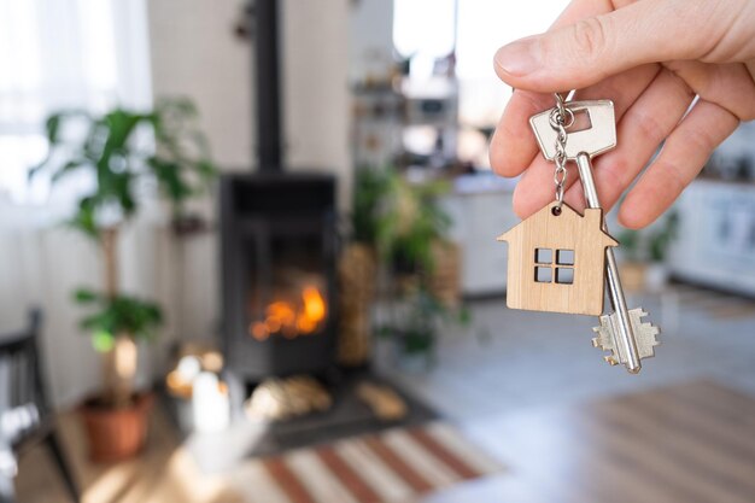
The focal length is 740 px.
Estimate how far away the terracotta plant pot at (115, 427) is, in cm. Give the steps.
Edges: (78, 409), (150, 409)
Physical size ≈ 27.5 cm
Size in the image = 150 - 78 = 72 px
Distance = focal length · physical size / size in the image = 740 · 27.5 / 72 = 282.6 cm
